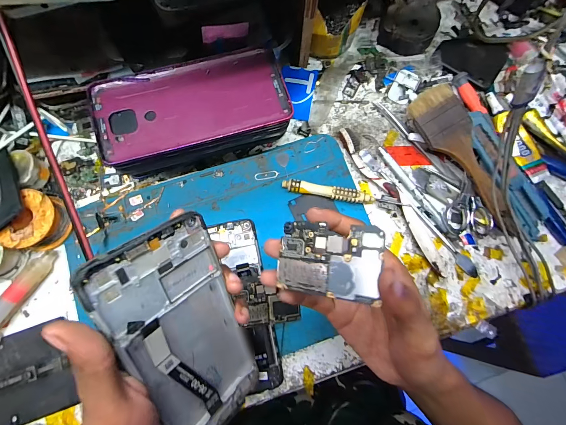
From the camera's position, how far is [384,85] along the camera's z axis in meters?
0.325

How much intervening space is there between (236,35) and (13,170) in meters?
0.244

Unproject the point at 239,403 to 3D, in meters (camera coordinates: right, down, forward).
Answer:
(-0.033, 0.148, 0.219)

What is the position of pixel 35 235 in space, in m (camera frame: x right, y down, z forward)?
(-0.223, 0.021, 0.256)

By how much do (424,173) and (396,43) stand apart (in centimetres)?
15.1

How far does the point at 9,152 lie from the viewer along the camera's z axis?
0.905 ft

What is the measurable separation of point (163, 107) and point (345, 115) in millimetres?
189

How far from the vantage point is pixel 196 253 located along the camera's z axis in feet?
0.584

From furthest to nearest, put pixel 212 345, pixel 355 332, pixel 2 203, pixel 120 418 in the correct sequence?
pixel 2 203
pixel 355 332
pixel 212 345
pixel 120 418

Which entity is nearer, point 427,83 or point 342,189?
point 342,189

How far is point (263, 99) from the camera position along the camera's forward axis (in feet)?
0.817

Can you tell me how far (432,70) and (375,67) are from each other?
0.223 ft

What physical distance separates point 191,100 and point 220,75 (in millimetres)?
35

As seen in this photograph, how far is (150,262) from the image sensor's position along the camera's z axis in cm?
15.7

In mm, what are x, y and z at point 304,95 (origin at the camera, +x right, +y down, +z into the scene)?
(24, -129, 315)

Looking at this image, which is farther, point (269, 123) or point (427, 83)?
point (427, 83)

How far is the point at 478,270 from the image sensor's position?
0.948 ft

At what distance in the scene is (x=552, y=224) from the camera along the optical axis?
0.960 feet

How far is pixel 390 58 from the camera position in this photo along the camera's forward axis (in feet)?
1.083

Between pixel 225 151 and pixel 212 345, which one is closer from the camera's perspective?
pixel 212 345

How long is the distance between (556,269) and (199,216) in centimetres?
35.6

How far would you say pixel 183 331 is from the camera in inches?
6.98

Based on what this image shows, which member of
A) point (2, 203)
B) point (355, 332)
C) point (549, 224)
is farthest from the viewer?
point (549, 224)
